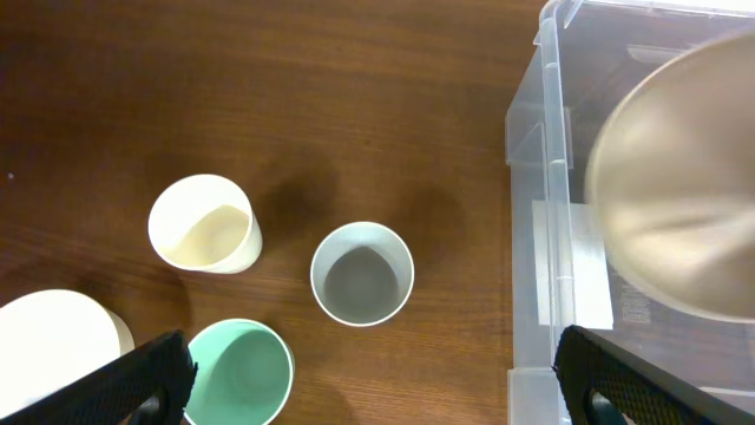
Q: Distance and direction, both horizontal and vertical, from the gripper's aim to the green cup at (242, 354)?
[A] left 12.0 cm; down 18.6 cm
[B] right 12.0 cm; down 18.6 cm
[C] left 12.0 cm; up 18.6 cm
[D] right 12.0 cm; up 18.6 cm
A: A
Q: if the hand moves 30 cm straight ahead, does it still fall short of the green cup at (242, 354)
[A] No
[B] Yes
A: A
